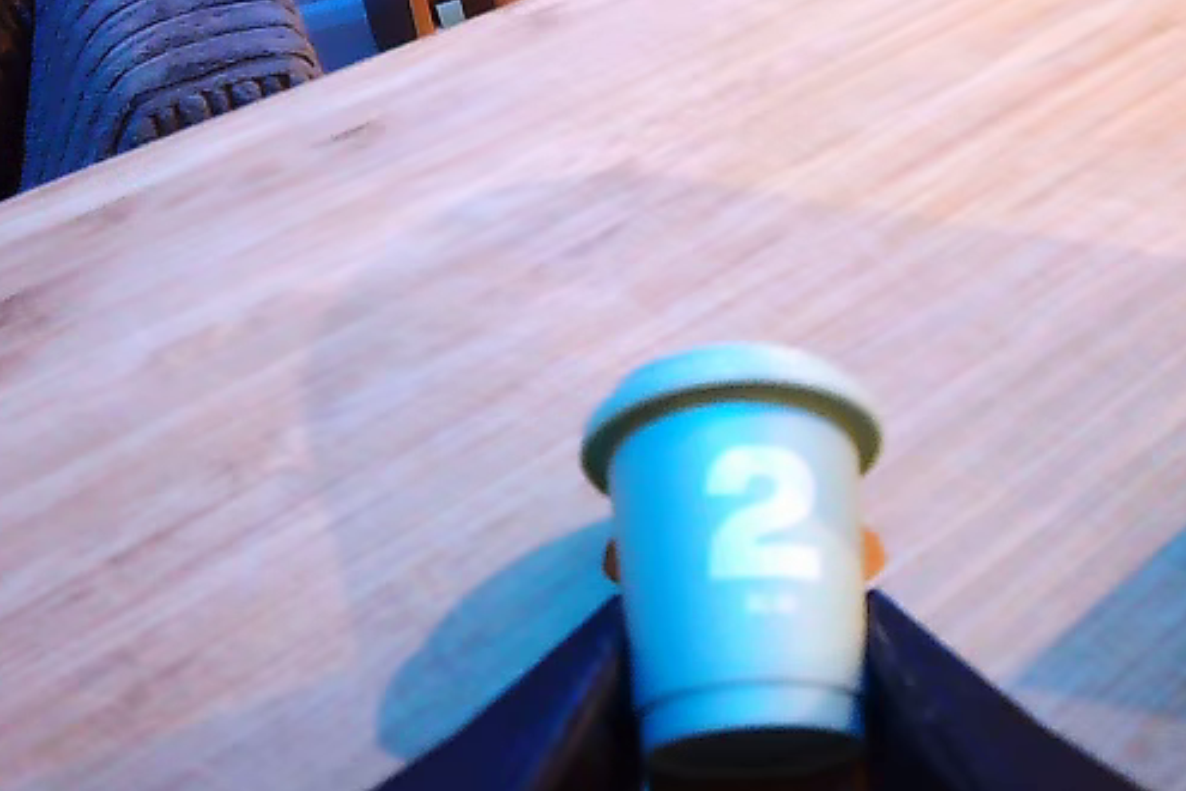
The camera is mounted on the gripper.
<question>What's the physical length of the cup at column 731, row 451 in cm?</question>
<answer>4.3 centimetres</answer>
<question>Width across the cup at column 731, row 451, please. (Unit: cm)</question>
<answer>2.6 centimetres</answer>
